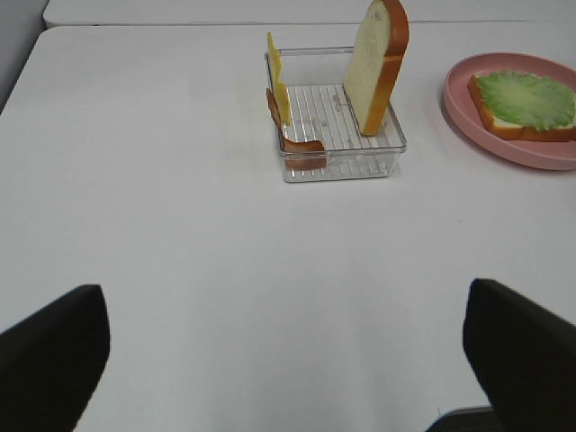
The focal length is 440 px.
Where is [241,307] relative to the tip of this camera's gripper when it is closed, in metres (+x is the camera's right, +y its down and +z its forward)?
(-0.038, 0.064, 0.263)

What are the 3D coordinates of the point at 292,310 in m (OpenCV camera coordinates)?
(0.005, 0.098, 0.383)

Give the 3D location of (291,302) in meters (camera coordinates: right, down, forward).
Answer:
(0.004, 0.093, 0.388)

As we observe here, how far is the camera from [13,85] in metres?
0.59

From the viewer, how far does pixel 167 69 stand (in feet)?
1.99

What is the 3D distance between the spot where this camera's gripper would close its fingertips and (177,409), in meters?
0.26

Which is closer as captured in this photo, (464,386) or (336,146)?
(464,386)

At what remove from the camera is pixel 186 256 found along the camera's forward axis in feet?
1.36

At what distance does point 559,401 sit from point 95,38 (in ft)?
2.30

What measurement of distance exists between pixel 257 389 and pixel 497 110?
0.42 m

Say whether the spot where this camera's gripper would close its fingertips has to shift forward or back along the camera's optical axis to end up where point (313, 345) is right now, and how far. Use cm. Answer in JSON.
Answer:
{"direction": "forward", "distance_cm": 24.3}

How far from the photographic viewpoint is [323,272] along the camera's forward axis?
0.41 m

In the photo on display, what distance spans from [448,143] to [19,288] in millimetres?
472

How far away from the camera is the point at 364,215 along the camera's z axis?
45.7cm

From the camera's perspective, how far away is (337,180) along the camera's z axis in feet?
1.60

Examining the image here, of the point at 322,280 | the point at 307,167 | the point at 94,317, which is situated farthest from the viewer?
the point at 307,167

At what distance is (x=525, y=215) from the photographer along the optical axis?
46.6 cm

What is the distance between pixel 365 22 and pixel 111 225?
0.36m

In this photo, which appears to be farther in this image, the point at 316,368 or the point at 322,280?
the point at 322,280

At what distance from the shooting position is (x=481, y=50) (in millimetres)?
672

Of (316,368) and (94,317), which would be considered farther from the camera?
(316,368)

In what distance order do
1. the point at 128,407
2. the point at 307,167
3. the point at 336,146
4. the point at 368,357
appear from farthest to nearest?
the point at 336,146, the point at 307,167, the point at 368,357, the point at 128,407

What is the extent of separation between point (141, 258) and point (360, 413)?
229mm

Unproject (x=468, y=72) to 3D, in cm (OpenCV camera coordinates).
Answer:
(24.6, -16.8, 60.6)

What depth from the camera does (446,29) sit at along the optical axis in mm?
709

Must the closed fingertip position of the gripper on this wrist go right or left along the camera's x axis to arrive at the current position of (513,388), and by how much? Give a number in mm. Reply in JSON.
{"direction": "right", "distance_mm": 51}

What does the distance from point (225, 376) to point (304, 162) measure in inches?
8.83
